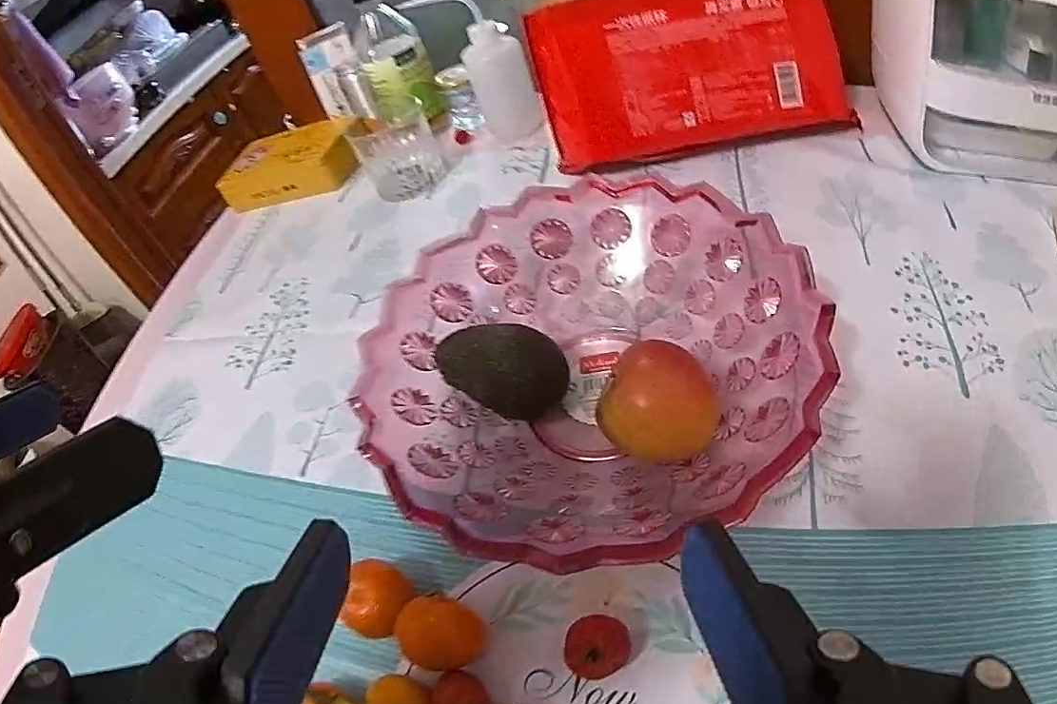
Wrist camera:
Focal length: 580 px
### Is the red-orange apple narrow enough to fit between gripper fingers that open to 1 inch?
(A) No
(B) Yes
A

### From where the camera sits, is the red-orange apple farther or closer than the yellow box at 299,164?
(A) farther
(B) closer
B

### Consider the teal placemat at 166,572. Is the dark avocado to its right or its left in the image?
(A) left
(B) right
B

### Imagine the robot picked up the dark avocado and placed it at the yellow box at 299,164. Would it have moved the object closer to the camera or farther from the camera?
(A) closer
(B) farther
B

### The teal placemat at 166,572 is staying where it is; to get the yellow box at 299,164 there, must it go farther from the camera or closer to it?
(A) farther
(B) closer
B

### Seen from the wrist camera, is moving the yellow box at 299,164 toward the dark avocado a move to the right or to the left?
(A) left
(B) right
B

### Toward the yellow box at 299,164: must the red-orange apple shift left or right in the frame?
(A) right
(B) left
B

